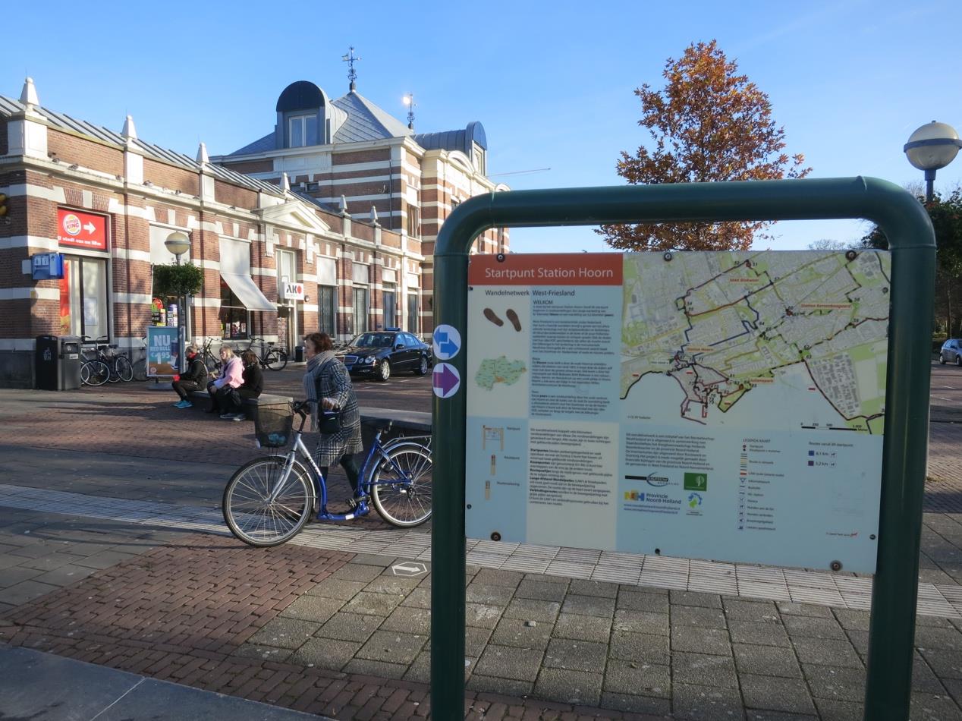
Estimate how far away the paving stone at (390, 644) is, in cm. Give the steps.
Opposite edges: (364, 644), (427, 649)
Actual size ≈ 33.6 cm
Size in pixels = √((427 − 364)² + (649 − 644)²) = 63 px
Focal length ≈ 710 px
Distance from the camera = focal length × actual size ÷ size in pixels = 710 × 33.6 ÷ 63 = 378.7 cm
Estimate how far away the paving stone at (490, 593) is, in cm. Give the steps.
Opposite edges: (466, 589), (514, 590)
Actual size ≈ 29.8 cm
Size in pixels = √((514 − 466)² + (590 − 589)²) = 48 px
Distance from the camera = focal length × actual size ÷ size in pixels = 710 × 29.8 ÷ 48 = 440.8 cm
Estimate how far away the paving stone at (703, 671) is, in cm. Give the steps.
Opposite edges: (673, 668), (734, 672)
Actual size ≈ 30.4 cm
Size in pixels = √((734 − 673)² + (672 − 668)²) = 61 px
Distance from the camera = focal length × actual size ÷ size in pixels = 710 × 30.4 ÷ 61 = 353.8 cm
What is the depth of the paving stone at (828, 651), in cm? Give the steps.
Opposite edges: (795, 649), (863, 654)
Actual size ≈ 35.4 cm
Size in pixels = √((863 − 795)² + (654 − 649)²) = 68 px
Distance from the camera = focal length × actual size ÷ size in pixels = 710 × 35.4 ÷ 68 = 369.6 cm
